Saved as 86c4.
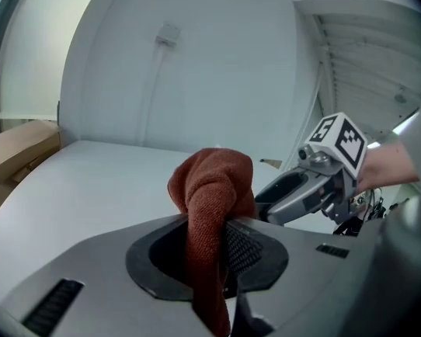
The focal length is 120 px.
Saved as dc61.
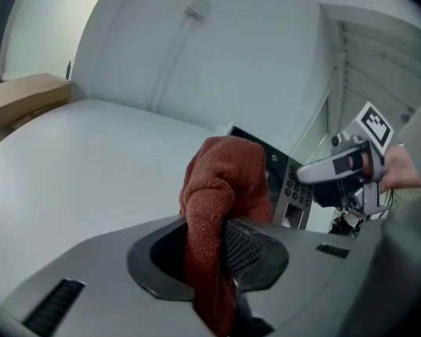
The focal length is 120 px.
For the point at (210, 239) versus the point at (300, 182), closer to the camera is the point at (210, 239).
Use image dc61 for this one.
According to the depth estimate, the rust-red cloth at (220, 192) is 8.5 centimeters from the camera.
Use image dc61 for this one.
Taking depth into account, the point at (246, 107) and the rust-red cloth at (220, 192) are 76.2 centimeters apart.
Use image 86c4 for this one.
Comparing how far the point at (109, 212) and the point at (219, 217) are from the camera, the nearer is the point at (219, 217).
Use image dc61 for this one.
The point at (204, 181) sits 8.8 centimeters from the camera.
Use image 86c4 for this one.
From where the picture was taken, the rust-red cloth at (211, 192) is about 8.9 centimeters away.
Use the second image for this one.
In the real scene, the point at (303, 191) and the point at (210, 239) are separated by 14.2 centimeters, point to point.
